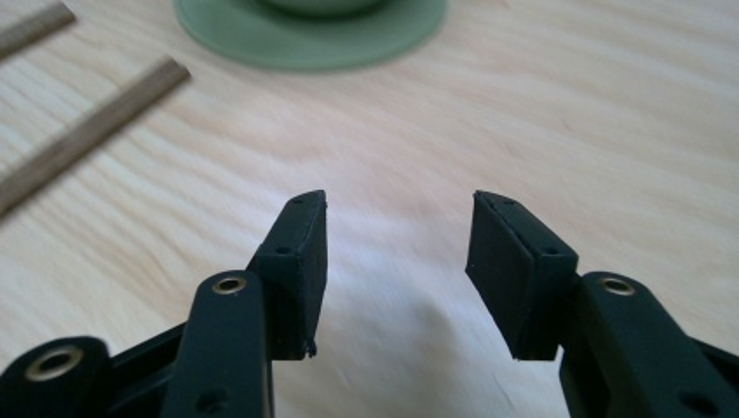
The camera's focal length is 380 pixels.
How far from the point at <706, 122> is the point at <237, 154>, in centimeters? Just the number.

21.8

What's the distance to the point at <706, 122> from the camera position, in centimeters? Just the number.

18.0

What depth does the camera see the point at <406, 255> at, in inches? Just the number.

5.3

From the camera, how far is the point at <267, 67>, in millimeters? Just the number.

187

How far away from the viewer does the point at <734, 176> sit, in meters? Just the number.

0.162

